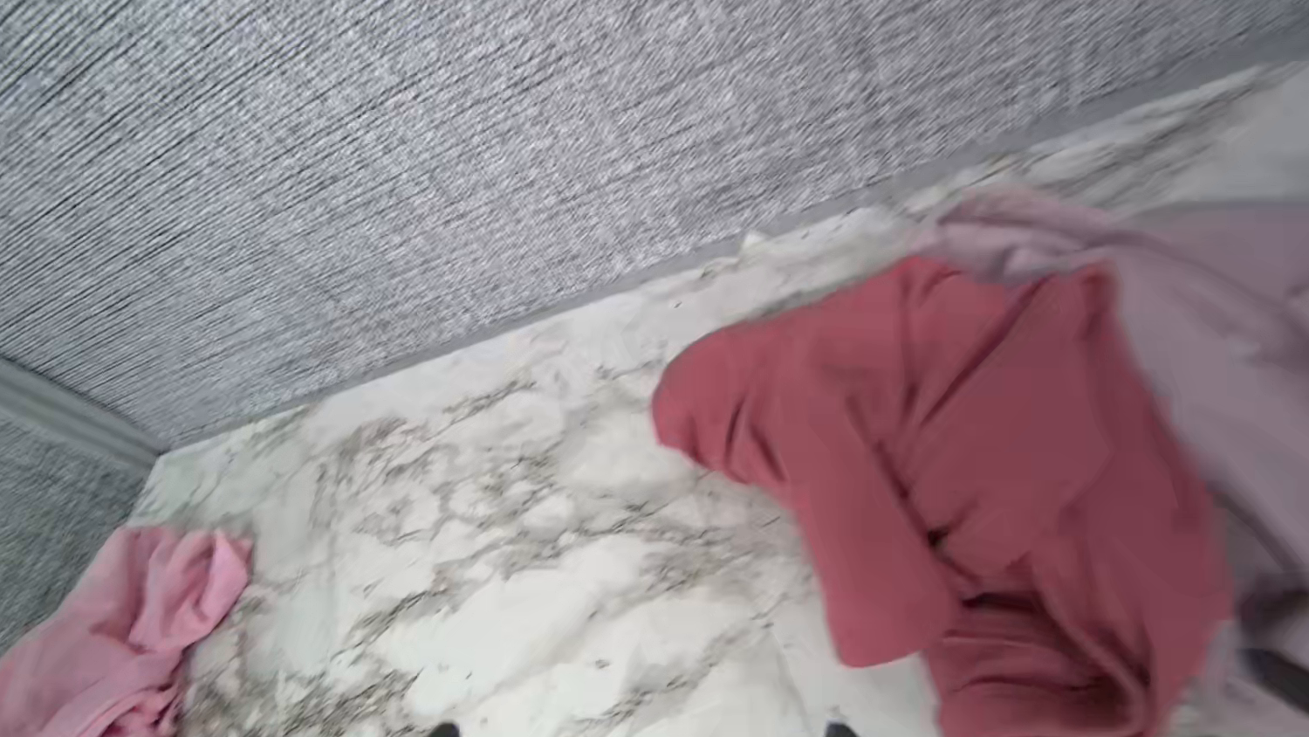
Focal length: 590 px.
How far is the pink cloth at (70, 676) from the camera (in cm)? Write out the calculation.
Actual span: about 14.7 cm
Endpoints: (7, 652), (175, 716)
Apparent span = sqrt((175 - 7)^2 + (716 - 652)^2) = 180 px
Distance = focal length * actual span / apparent span = 590 * 14.7 / 180 = 48.2 cm
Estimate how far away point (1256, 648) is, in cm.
22.1
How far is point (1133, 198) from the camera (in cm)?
33.6
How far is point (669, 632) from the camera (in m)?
0.336
